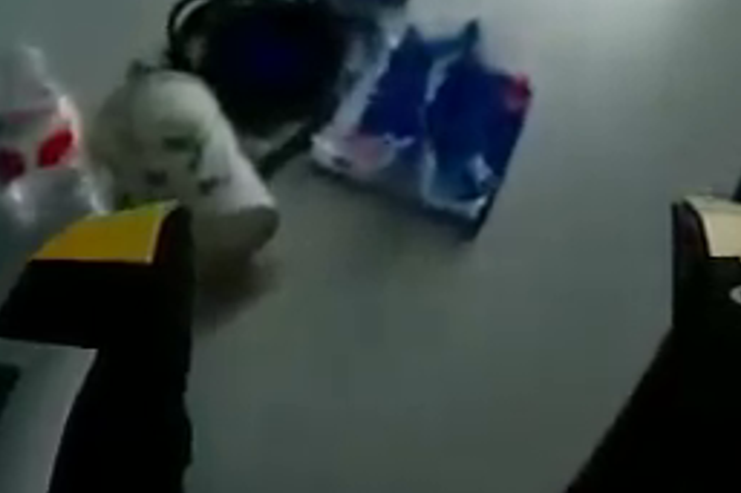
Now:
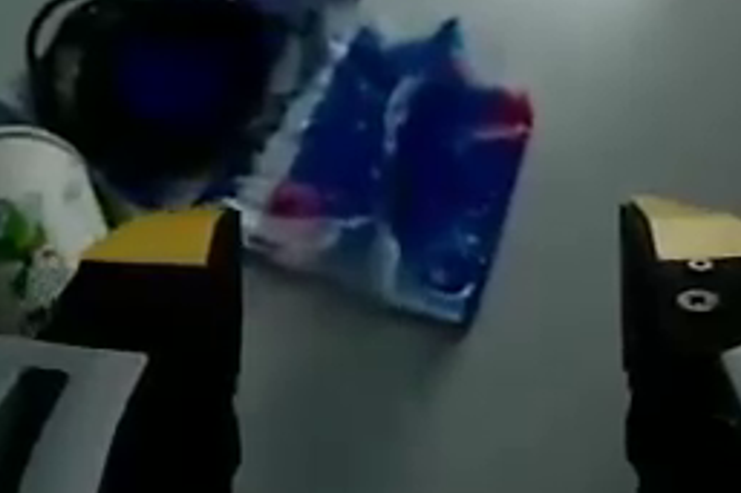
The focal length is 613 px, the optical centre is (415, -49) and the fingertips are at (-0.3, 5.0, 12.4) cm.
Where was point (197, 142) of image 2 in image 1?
[294, 98]
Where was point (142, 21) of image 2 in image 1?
[248, 17]
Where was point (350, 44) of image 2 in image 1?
[401, 37]
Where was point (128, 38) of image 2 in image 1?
[239, 29]
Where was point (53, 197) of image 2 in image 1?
[211, 116]
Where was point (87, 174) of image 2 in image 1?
[222, 112]
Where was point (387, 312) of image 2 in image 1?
[425, 212]
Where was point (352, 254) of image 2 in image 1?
[402, 168]
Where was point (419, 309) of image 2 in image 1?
[448, 208]
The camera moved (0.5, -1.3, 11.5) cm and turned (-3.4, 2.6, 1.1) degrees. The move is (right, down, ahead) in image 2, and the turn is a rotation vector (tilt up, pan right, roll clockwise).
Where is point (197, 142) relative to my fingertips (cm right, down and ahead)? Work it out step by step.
Same point in image 1: (294, 98)
Lens distortion: too large to triangulate
Estimated depth ≈ 23.6 cm
Right of the camera ≈ -9.1 cm
Down from the camera ≈ 8.0 cm
Offset = (right, down, depth) − fingertips = (-9.1, 8.0, 23.6) − (-0.3, 5.0, 12.4) = (-8.8, 3.0, 11.2) cm
Between the fingers? no
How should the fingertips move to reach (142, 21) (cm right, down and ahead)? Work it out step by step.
Same point in image 1: (248, 17)
Lens distortion: too large to triangulate
Estimated depth ≈ 28.4 cm
Right of the camera ≈ -13.7 cm
Down from the camera ≈ 3.5 cm
Offset = (right, down, depth) − fingertips = (-13.7, 3.5, 28.4) − (-0.3, 5.0, 12.4) = (-13.4, -1.5, 16.0) cm
Between the fingers? no
